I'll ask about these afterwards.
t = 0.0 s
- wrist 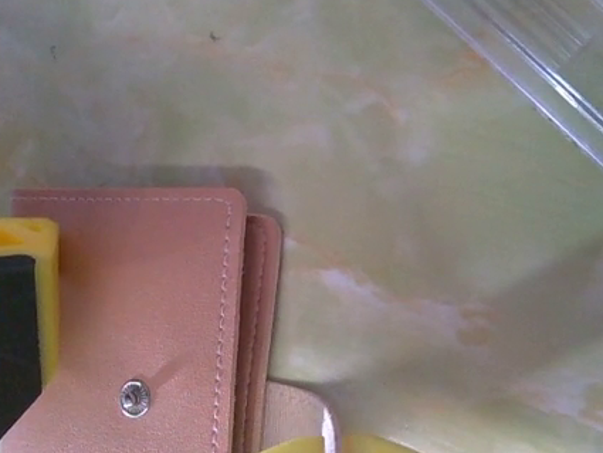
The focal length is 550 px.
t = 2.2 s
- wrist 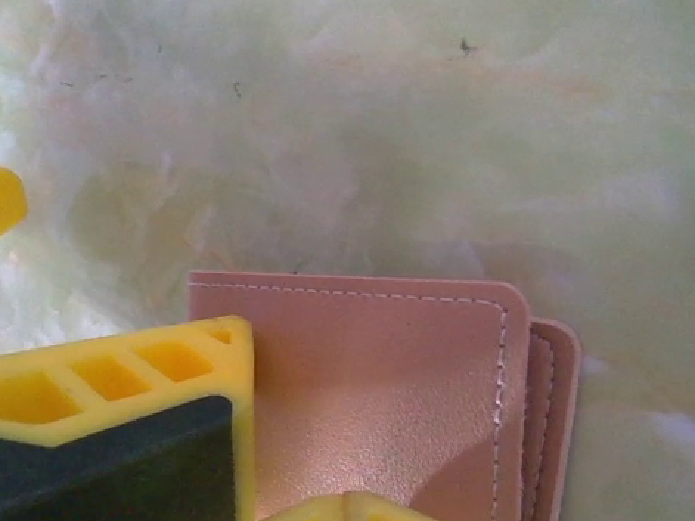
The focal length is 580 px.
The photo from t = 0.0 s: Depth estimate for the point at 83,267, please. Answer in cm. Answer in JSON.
{"estimate_cm": 14.8}

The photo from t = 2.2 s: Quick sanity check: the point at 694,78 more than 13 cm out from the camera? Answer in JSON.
{"estimate": false}

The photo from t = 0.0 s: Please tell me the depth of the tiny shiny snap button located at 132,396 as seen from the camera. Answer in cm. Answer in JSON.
{"estimate_cm": 13.7}

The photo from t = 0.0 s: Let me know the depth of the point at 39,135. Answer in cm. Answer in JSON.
{"estimate_cm": 16.6}

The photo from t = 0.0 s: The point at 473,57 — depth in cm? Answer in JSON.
{"estimate_cm": 12.0}

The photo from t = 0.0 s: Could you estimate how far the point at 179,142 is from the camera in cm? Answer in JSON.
{"estimate_cm": 14.8}

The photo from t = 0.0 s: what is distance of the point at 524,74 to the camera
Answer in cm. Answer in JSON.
{"estimate_cm": 11.6}

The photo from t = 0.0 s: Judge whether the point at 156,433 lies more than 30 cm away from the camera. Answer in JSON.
{"estimate": false}

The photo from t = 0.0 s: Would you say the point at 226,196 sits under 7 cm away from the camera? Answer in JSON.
{"estimate": false}

